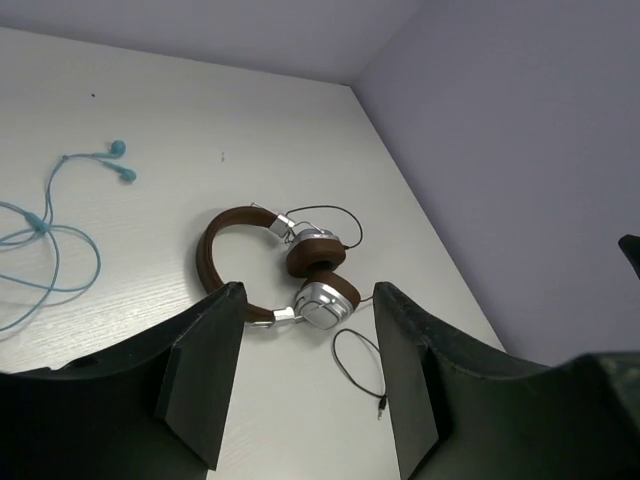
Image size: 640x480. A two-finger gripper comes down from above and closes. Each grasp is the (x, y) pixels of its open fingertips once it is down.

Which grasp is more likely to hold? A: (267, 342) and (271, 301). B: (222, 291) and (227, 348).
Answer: A

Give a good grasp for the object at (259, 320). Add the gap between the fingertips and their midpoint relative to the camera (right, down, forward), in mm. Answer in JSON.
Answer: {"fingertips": [[259, 302], [266, 343]], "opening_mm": 50, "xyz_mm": [-71, 91, 461]}

